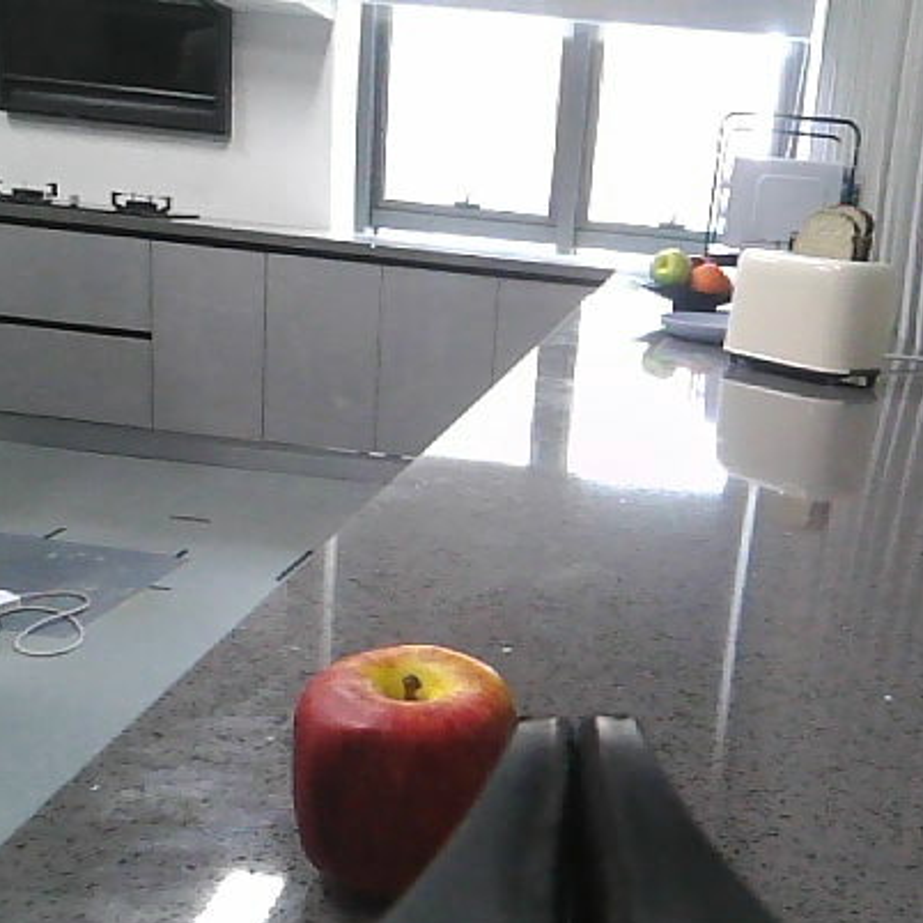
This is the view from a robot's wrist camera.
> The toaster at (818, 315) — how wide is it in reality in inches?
5.7 inches
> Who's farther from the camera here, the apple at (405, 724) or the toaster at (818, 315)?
the toaster
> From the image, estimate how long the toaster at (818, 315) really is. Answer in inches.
8.4 inches
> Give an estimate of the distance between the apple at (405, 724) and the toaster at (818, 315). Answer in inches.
49.4 inches
